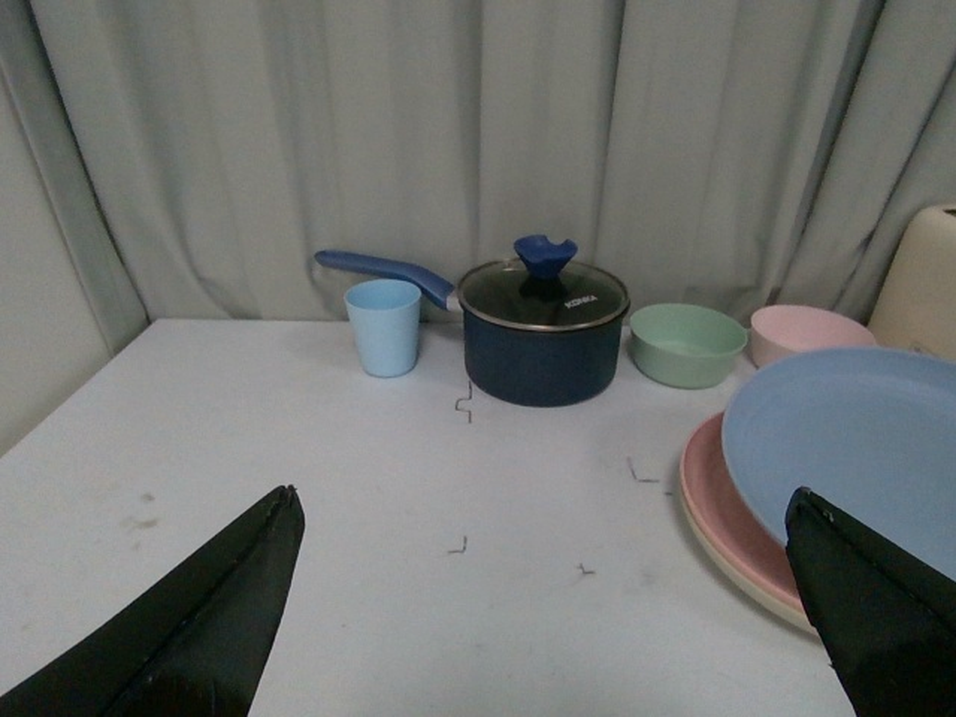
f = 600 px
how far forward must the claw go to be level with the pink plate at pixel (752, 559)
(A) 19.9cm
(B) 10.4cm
A
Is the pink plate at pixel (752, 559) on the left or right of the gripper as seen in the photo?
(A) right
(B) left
A
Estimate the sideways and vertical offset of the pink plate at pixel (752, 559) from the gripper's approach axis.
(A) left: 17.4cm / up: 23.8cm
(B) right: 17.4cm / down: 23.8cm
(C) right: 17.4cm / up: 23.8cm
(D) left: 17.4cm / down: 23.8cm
B
